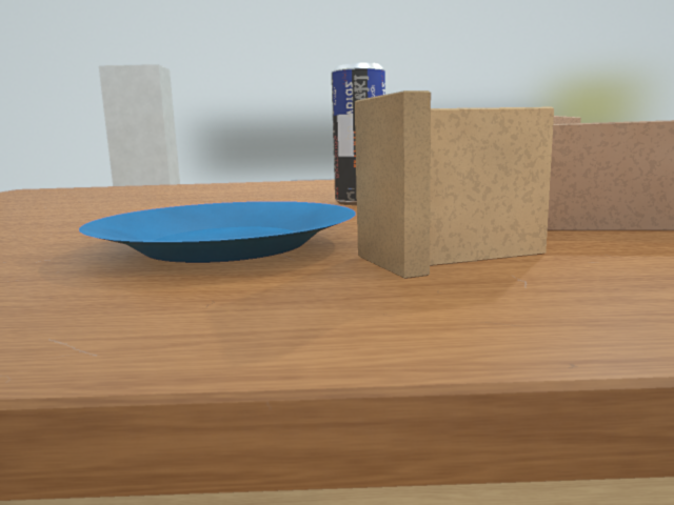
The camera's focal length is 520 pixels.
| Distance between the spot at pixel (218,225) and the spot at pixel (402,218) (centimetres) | 18.6 |
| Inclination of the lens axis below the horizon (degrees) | 12 |
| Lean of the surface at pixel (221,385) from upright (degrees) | 90 |
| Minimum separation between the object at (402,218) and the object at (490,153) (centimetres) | 0.4 |
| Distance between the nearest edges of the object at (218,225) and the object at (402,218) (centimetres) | 1.1 |
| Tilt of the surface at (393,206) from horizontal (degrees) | 90 |
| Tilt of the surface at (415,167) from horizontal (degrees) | 90 |
